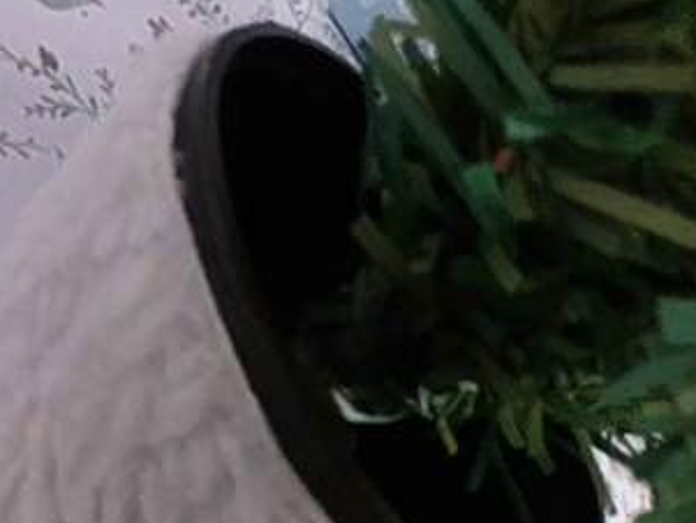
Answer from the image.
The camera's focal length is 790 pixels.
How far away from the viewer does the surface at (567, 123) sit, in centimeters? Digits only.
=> 6.4
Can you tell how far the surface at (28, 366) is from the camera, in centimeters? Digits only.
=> 8.6
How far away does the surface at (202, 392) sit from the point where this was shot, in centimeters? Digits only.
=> 7.0
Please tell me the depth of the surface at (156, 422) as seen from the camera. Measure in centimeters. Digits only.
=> 7.4
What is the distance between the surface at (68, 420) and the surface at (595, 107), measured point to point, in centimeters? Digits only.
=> 6.2
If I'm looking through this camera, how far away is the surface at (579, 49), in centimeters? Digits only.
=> 6.3
